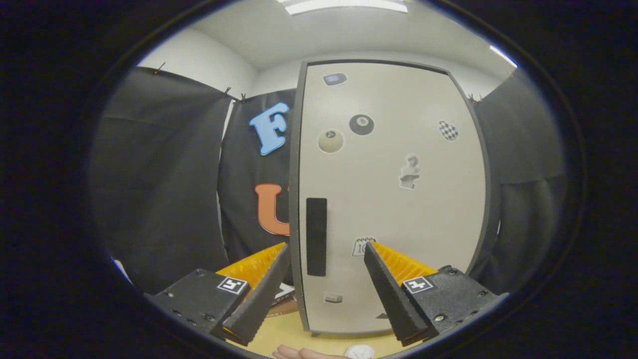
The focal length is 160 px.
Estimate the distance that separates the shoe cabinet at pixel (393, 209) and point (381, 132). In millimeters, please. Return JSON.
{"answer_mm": 147}

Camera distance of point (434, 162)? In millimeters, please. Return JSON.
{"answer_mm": 226}

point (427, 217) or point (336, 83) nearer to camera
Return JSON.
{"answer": "point (427, 217)"}

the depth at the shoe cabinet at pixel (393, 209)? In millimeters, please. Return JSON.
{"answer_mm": 235}

